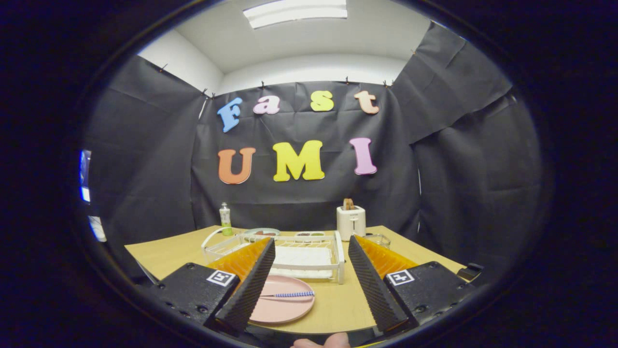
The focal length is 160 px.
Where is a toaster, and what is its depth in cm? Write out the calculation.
Location: (351, 221)
Endpoints: (336, 224), (365, 222)
Size in pixels = √((365 - 336)² + (224 - 222)²) = 29 px
True size ≈ 12.9 cm
Distance = focal length × true size / size in pixels = 160 × 12.9 / 29 = 71.2 cm
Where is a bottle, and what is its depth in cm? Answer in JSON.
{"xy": [225, 220], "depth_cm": 70.1}
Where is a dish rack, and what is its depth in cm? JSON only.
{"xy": [309, 251], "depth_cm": 50.0}
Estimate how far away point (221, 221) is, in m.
0.700
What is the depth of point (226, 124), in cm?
105.7
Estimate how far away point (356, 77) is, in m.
1.195
